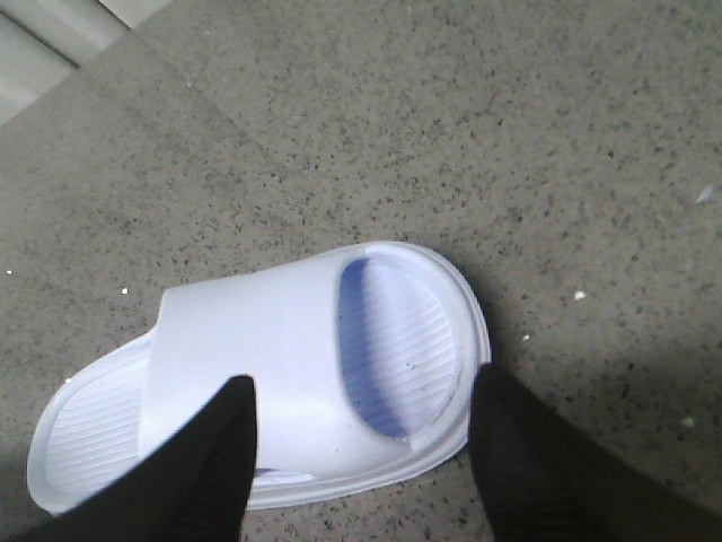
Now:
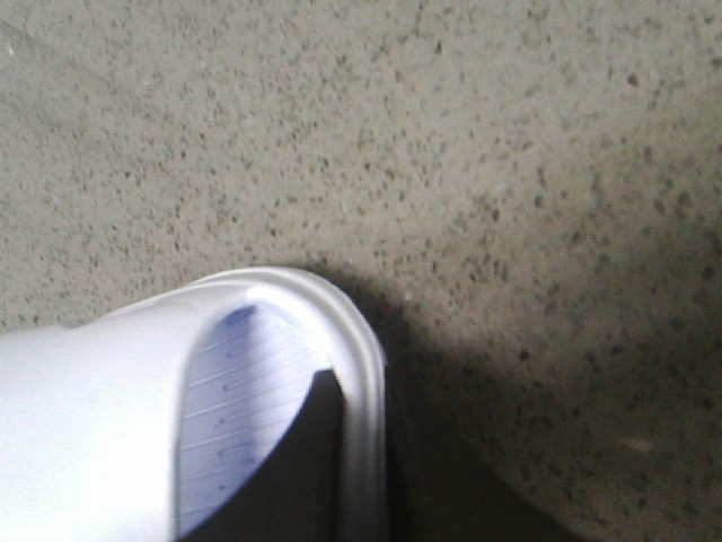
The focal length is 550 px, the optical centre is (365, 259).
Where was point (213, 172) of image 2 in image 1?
[337, 179]
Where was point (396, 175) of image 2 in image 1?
[462, 191]
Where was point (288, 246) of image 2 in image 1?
[382, 228]
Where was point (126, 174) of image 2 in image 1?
[272, 174]
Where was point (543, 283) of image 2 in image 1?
[541, 258]
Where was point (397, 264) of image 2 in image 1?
[454, 242]
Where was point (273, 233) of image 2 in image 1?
[374, 219]
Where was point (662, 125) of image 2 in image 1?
[622, 179]
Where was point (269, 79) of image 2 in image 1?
[385, 127]
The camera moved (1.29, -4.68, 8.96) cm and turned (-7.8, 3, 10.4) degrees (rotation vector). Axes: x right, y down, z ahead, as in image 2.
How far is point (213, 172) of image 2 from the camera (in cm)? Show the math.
Same point in image 1: (337, 179)
Lens distortion: small
With the camera's turn undone = (337, 179) rotated by (7.8, -3, -10.4) degrees = (285, 110)
Disparity in x = 285 - 213 = 72 px
Pixels from centre = 285 - 365 = -80 px
Depth = (focal length · move right - pixels from centre · move ahead) / disparity = (550 · 1.29 - (-80) · 8.96) / 72 = (709.5 - (-716.8)) / 72 = 1426.3 / 72 = 19.8 cm
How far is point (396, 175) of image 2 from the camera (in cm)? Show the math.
Same point in image 1: (462, 191)
Lens distortion: small
With the camera's turn undone = (462, 191) rotated by (7.8, -3, -10.4) degrees = (414, 100)
Disparity in y = 100 - 175 = -75 px
Pixels from centre = 100 - 259 = -159 px
Depth = (focal length · move down - pixels from centre · move ahead) / disparity = (550 · (-4.68) - (-159) · 8.96) / (-75) = (-2574 - (-1424.64)) / (-75) = -1149.36 / (-75) = 15.3 cm
